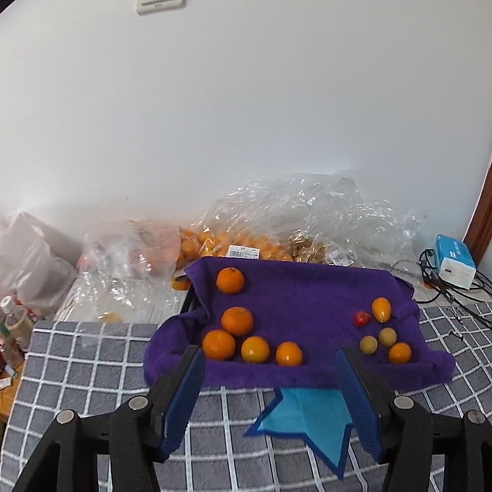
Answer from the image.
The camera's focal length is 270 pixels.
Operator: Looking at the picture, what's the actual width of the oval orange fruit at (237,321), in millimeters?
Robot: My estimate is 41 mm.
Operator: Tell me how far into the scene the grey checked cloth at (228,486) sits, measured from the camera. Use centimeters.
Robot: Somewhere near 19.2 cm.
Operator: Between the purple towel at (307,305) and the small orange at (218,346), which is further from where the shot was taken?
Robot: The purple towel is the more distant one.
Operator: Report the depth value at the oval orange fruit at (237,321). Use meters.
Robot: 0.329 m or so.
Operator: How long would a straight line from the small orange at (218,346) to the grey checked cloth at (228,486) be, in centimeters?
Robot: Approximately 15.8 cm.
